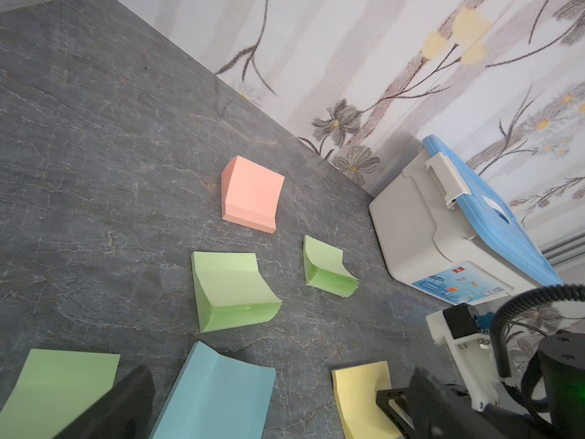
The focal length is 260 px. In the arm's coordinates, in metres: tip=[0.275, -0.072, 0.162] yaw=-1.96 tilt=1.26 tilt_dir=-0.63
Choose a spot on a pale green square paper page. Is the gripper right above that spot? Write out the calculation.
Pale green square paper page: at (65, 379)
Where the gripper would land: (158, 425)
Offset right in the picture ≈ -0.064 m
Offset up in the picture ≈ 0.019 m
Picture right, in the arm's axes = (cos(yaw), sin(yaw)) = (cos(-1.96), sin(-1.96)) = (-0.379, -0.925)
Picture up, in the arm's axes = (-sin(yaw), cos(yaw)) = (0.925, -0.379)
Move = offset right * picture right + offset up * picture up = -0.064 * (-0.379, -0.925) + 0.019 * (0.925, -0.379) = (0.042, 0.052) m
Target = tip + move = (0.275, -0.072) + (0.042, 0.052) = (0.317, -0.020) m
Distance to move = sqrt(0.042^2 + 0.052^2) = 0.067 m
Lined up (within 0.02 m)? 0.067 >= 0.02, so no
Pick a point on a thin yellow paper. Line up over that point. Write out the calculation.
Thin yellow paper: at (368, 427)
Where the gripper would land: (158, 425)
Offset right in the picture ≈ 0.232 m
Offset up in the picture ≈ 0.014 m
Picture right, in the arm's axes = (cos(yaw), sin(yaw)) = (cos(-1.96), sin(-1.96)) = (-0.379, -0.925)
Picture up, in the arm's axes = (-sin(yaw), cos(yaw)) = (0.925, -0.379)
Move = offset right * picture right + offset up * picture up = 0.232 * (-0.379, -0.925) + 0.014 * (0.925, -0.379) = (-0.075, -0.220) m
Target = tip + move = (0.275, -0.072) + (-0.075, -0.220) = (0.200, -0.292) m
Distance to move = sqrt((-0.075)^2 + (-0.220)^2) = 0.232 m
Lined up before the move (within 0.02 m)? 0.232 >= 0.02, so no
